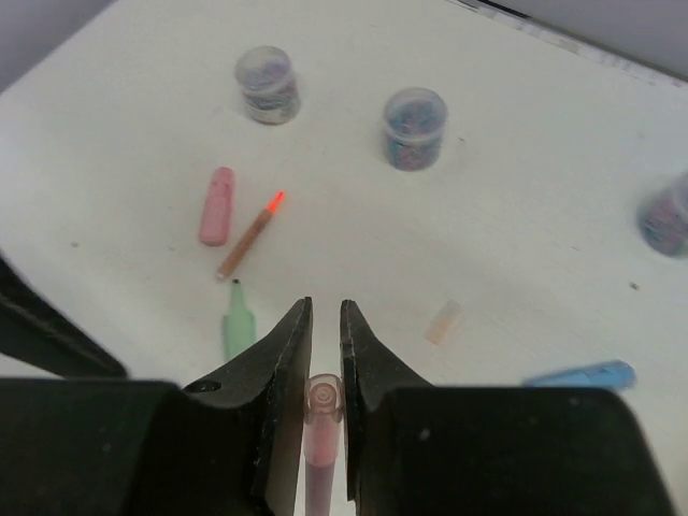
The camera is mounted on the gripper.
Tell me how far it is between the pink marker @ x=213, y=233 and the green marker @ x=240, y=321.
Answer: 9.3 cm
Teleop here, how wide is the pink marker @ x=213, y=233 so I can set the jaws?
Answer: 2.8 cm
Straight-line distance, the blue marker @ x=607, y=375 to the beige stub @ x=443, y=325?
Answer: 13.0 cm
